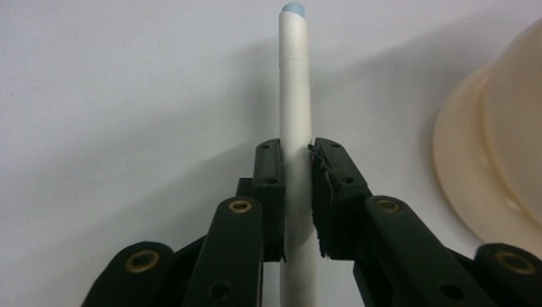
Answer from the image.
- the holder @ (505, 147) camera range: 9.4cm.
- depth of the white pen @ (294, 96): 11.2cm.
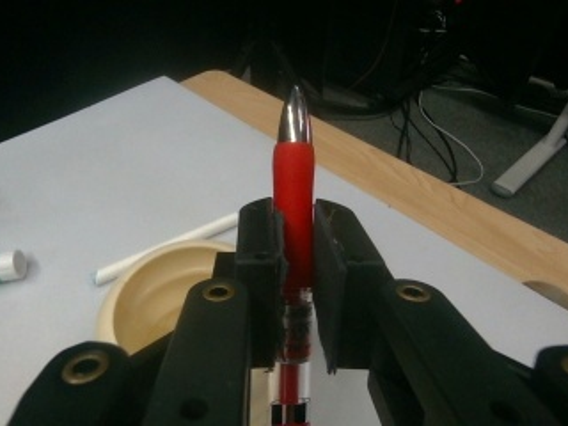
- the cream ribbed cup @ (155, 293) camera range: 23.6cm.
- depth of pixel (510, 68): 153.1cm.
